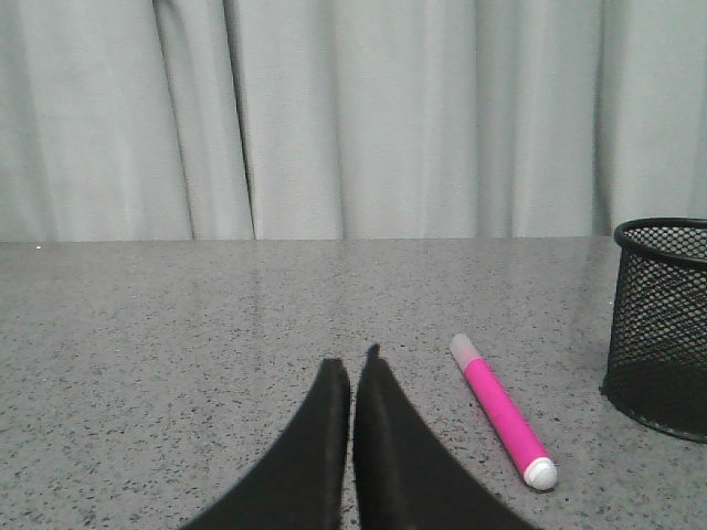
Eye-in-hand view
**What is the magenta pen at [531, 458]'s position relative to the fingertips, in the tool frame in m? Positive means left and up and forward.**
[-0.082, -0.107, 0.101]

